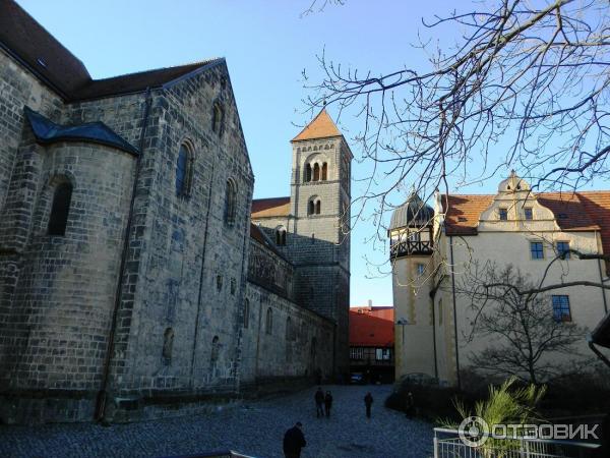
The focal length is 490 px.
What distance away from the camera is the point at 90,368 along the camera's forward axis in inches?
551

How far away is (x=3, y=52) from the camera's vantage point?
593 inches

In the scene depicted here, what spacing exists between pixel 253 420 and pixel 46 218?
9.92 m

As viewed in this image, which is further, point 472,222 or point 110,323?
point 472,222

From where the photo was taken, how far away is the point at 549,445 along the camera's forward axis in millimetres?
7105

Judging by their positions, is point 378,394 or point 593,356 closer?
point 593,356

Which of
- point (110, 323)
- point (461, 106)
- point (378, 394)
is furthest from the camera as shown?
point (378, 394)

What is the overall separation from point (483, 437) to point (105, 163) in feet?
43.8

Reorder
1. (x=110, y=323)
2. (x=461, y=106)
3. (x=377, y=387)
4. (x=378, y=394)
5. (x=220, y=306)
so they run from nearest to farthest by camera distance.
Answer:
(x=461, y=106), (x=110, y=323), (x=220, y=306), (x=378, y=394), (x=377, y=387)

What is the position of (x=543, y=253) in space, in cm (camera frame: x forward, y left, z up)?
(2430, -1177, -123)

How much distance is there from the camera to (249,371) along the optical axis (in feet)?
88.9

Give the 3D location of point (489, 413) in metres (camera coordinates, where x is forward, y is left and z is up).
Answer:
(8.13, -3.05, -3.05)

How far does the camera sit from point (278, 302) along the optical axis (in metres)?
31.5

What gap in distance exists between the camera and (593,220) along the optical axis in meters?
25.8

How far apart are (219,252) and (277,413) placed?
7.21 metres

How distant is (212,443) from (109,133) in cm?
1027

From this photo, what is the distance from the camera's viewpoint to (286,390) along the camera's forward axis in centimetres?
3166

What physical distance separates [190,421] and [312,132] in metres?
39.6

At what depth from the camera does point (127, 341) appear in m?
14.4

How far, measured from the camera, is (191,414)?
17.2 metres

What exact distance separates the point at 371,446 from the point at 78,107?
15411 mm

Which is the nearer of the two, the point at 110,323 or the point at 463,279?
the point at 110,323

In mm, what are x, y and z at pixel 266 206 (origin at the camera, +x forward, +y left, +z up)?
(51469, 3985, 2391)
